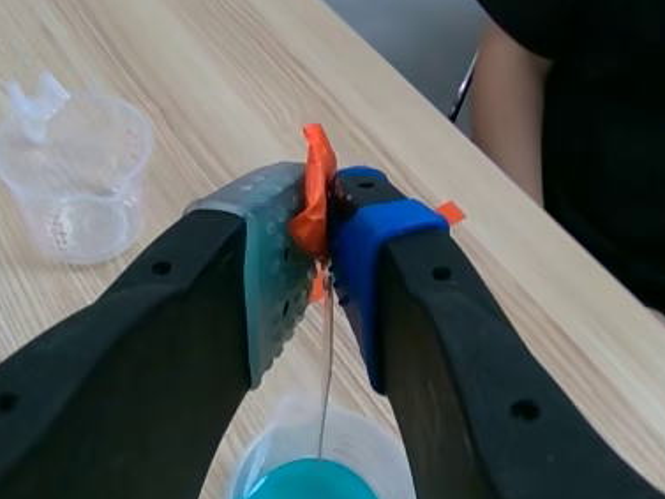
[INFO] camera depth of the point at (74, 459) (cm): 7.0
[INFO] camera depth of the point at (605, 126) (cm): 66.6
[INFO] camera depth of the point at (433, 14) (cm): 98.0
[INFO] camera depth of the point at (367, 14) (cm): 99.5
[INFO] camera depth of the point at (89, 494) (cm): 7.4
[INFO] camera depth of the point at (182, 173) (cm): 54.0
[INFO] the point at (293, 39) camera depth (cm): 65.0
[INFO] range the point at (293, 39) to the point at (367, 14) (cm): 38.5
